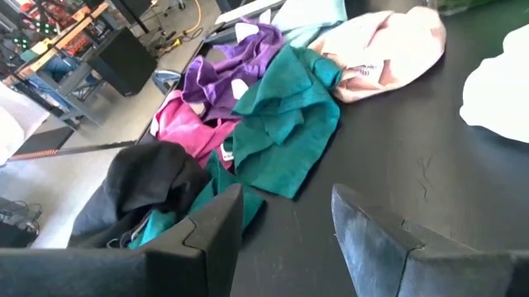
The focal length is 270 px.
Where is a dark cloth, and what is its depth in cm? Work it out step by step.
Pixel: (157, 178)
Edge pixels: (117, 155), (142, 218)
Span in the image = sqrt((142 - 117)^2 + (218 - 155)^2) = 68 px
Physical span: about 7.8 cm
Distance = focal length * physical span / span in the image = 270 * 7.8 / 68 = 31.0 cm
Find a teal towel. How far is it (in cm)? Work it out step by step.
Pixel: (287, 108)
Edge pixels: (249, 184), (318, 54)
Span in the image = sqrt((318 - 249)^2 + (184 - 54)^2) = 147 px
Physical span: about 19.8 cm
Distance = focal length * physical span / span in the image = 270 * 19.8 / 147 = 36.4 cm
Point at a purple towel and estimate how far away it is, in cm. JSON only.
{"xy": [210, 77], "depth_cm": 42.7}
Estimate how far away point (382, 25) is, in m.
0.319
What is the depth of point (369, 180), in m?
0.266
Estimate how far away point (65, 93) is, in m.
2.980
